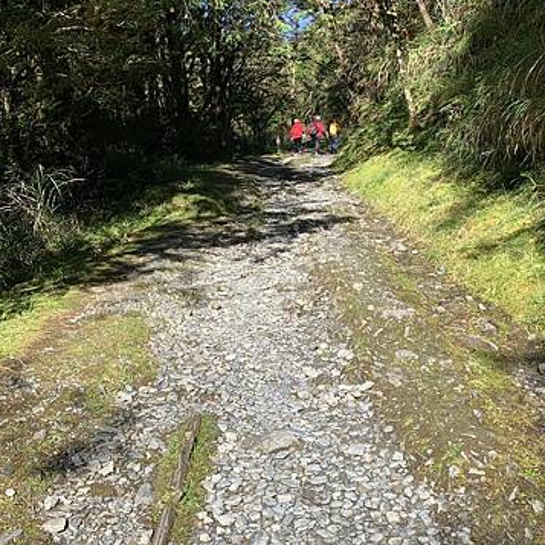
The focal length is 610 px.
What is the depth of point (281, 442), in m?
4.238
